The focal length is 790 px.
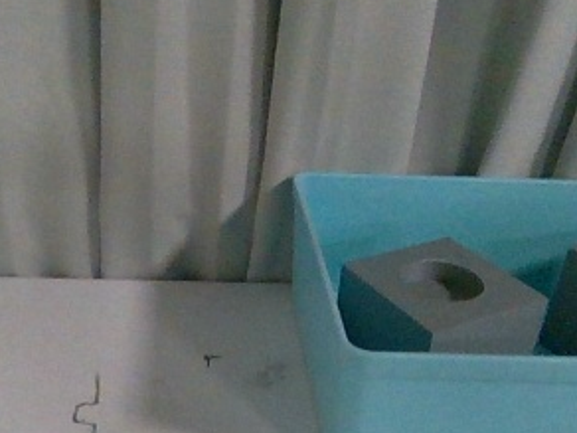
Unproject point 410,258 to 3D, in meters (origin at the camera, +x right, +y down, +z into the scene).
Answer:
(0.077, 0.028, 0.537)

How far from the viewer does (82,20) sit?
21.16 inches

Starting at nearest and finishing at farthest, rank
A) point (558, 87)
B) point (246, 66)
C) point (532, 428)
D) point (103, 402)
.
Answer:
point (532, 428) → point (103, 402) → point (246, 66) → point (558, 87)

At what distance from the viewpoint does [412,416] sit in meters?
0.428

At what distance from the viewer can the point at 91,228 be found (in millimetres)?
620

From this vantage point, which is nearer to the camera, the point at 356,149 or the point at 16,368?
the point at 16,368

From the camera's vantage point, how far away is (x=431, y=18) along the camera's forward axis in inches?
22.30

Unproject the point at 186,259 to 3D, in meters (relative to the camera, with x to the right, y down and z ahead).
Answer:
(-0.083, 0.036, 0.641)

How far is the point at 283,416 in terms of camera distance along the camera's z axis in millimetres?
510

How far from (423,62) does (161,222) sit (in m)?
0.223

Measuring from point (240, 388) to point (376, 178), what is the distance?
19.1 cm

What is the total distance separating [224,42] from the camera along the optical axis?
1.813ft

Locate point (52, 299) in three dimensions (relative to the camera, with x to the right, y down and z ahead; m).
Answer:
(-0.185, 0.065, 0.600)

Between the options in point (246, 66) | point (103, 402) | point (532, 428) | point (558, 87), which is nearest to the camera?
point (532, 428)

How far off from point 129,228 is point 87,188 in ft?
0.148

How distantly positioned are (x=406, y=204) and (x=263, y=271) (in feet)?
0.401

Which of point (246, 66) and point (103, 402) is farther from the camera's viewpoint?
point (246, 66)

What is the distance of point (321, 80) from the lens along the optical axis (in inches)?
22.24

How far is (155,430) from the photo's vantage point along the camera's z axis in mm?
483

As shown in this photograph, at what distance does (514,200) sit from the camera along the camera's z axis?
0.636 meters

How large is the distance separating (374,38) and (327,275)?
0.593 feet

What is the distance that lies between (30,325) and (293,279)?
0.202 meters

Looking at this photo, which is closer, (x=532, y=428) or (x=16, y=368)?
(x=532, y=428)
